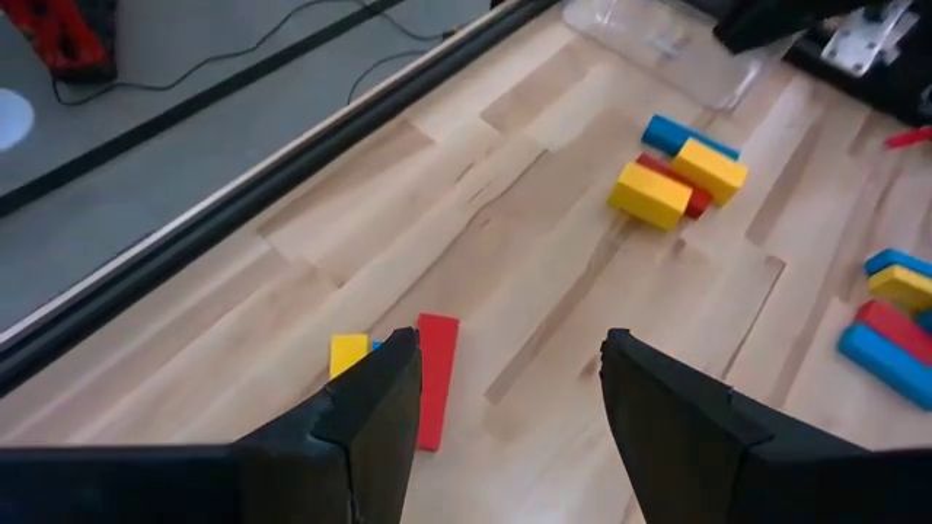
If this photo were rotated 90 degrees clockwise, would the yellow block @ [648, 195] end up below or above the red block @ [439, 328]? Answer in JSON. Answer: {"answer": "below"}
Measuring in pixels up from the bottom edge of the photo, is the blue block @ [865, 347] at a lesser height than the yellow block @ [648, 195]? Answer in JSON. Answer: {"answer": "yes"}
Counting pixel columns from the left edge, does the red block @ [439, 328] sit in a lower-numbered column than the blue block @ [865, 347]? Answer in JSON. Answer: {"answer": "yes"}
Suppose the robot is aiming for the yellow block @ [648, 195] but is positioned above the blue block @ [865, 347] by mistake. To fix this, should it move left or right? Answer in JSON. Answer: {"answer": "left"}
